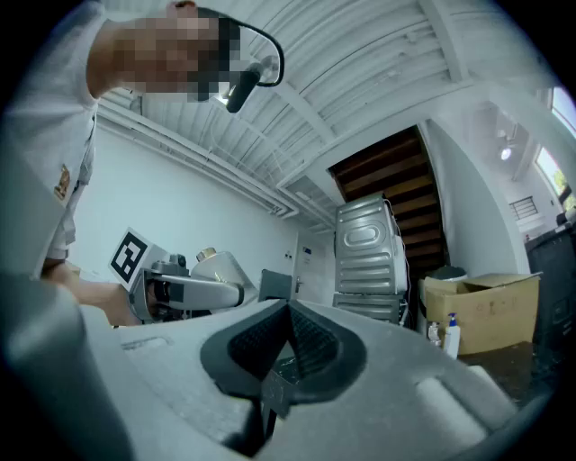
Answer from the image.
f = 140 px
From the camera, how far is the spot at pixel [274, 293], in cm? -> Roughly 203.6 cm.
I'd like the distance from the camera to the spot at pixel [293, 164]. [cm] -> Roughly 186.9 cm.
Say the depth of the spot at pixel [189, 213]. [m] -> Roughly 1.693 m.
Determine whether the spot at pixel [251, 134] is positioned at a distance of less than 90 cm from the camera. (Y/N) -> N.
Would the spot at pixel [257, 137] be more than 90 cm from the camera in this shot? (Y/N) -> Y.
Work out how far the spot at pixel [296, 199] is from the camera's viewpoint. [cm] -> Roughly 225.8 cm.
